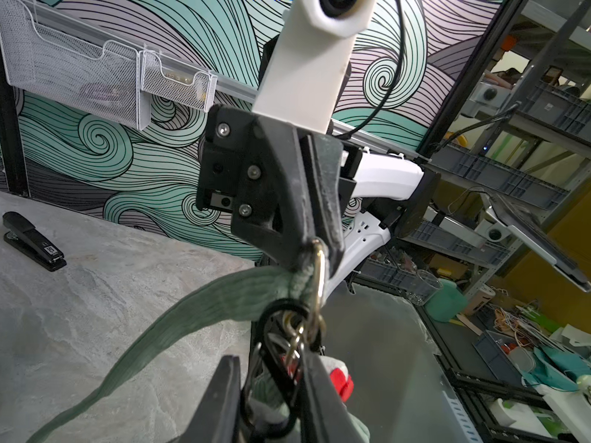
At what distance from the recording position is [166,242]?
2.188 feet

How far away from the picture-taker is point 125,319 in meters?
0.450

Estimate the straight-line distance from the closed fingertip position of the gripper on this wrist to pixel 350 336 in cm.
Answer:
63.8

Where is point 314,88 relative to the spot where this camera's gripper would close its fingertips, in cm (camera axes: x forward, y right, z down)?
(5.7, 2.0, -12.6)

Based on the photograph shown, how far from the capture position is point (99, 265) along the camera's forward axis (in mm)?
518

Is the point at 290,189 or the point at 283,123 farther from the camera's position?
the point at 283,123

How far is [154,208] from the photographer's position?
70.8 centimetres

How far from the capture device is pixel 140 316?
46.7 cm

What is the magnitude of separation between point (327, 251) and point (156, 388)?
1.476 ft

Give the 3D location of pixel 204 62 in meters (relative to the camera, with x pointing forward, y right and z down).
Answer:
(0.561, -0.214, -0.343)

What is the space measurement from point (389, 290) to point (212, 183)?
915mm

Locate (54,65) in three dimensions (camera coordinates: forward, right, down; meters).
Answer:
(0.460, -0.491, -0.299)

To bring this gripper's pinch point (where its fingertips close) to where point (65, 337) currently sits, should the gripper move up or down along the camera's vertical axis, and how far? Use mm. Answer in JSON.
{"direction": "down", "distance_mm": 135}

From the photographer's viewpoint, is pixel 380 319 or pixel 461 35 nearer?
pixel 461 35

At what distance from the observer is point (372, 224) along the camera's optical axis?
468 mm

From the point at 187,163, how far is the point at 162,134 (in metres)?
0.091

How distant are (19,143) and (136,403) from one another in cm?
69.4

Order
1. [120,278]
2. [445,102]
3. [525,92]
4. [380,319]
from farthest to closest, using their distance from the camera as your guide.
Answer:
[380,319] > [445,102] > [525,92] > [120,278]

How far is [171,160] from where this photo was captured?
2.145 feet

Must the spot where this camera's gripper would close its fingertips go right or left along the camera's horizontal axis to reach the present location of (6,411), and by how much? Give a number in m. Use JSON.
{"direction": "left", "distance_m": 0.376}

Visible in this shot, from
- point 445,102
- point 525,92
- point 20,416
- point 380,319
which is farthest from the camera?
point 380,319

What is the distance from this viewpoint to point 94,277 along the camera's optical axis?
489 millimetres

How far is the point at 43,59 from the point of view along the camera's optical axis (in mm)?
453

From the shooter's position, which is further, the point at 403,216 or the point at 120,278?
the point at 120,278

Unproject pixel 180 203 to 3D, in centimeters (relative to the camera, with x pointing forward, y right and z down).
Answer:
(71.2, -34.8, -5.0)

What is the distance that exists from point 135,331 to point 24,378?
15.4 cm

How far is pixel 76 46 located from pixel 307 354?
2.224 ft
